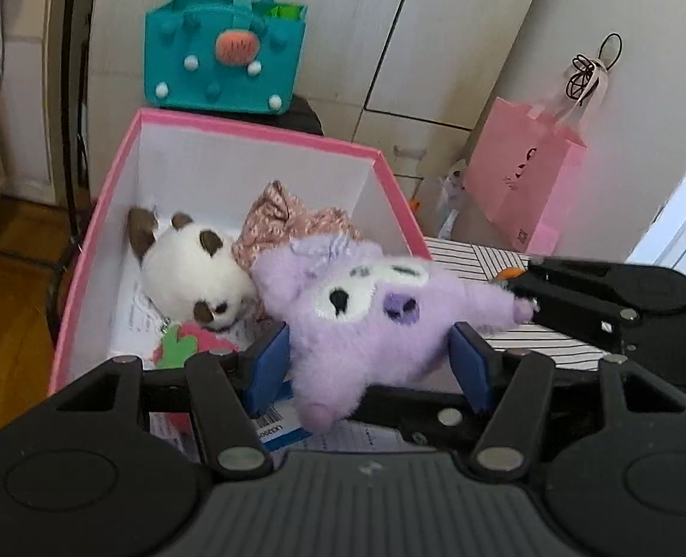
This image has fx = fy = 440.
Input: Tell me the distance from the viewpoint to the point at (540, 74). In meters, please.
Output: approximately 0.931 m
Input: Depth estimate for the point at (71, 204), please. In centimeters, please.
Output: approximately 91.4 cm
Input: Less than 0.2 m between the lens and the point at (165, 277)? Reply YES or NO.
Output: NO
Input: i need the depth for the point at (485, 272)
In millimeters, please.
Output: approximately 479 mm
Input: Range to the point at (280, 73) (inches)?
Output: approximately 30.2 in
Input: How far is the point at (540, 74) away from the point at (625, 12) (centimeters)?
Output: approximately 29.8 cm
